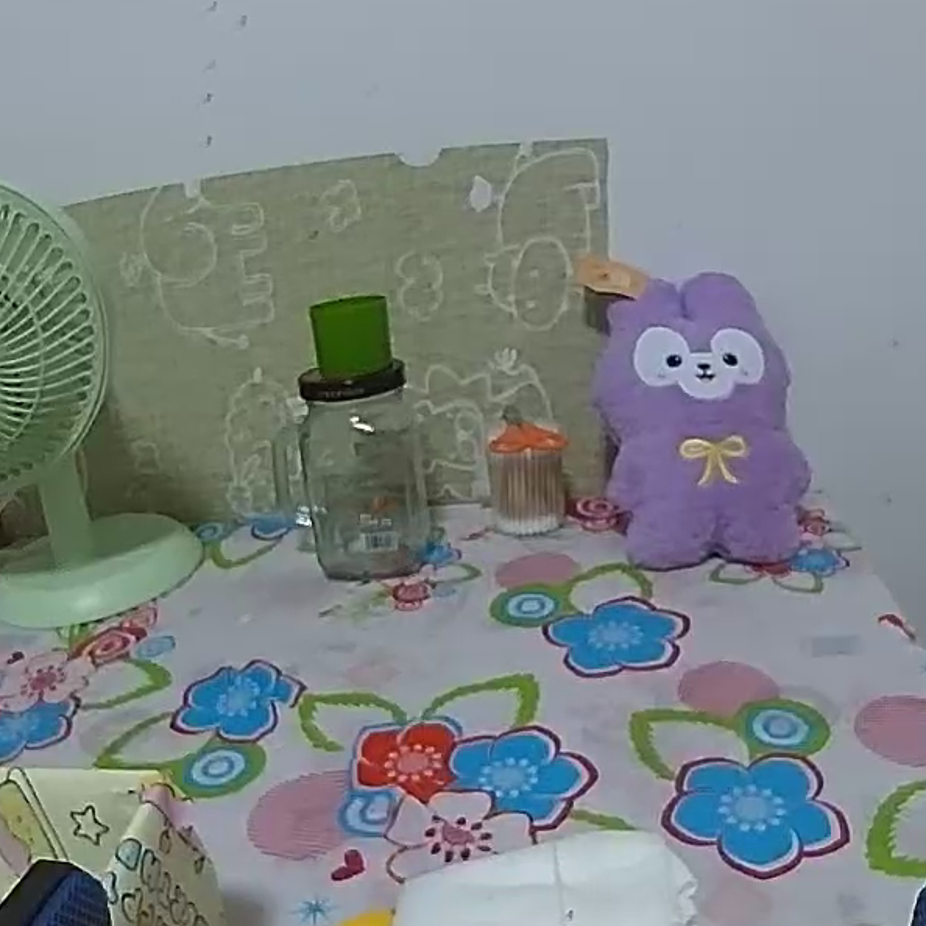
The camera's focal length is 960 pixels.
What is wider in real life, the purple plush rabbit or the white cloth at column 583, row 911?
=> The purple plush rabbit.
Considering the location of the white cloth at column 583, row 911, what displacement along the camera's left/right, up/down and forward/back would the purple plush rabbit at column 714, row 476 need to reach it?
=> Left: 4.5 inches / down: 6.6 inches / back: 14.1 inches.
